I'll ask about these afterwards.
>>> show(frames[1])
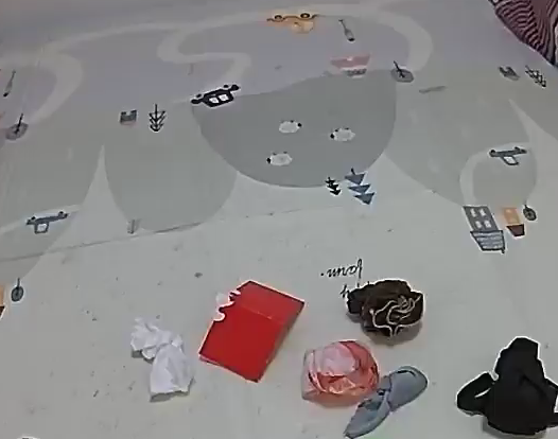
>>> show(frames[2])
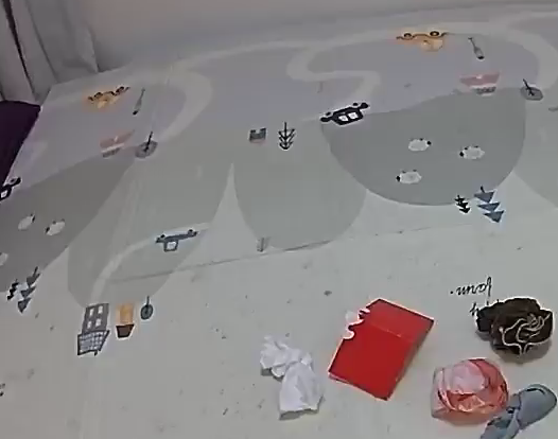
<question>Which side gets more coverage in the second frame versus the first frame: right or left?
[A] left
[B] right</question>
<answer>[A] left</answer>
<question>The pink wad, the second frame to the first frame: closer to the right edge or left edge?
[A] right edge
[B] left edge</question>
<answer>[B] left edge</answer>
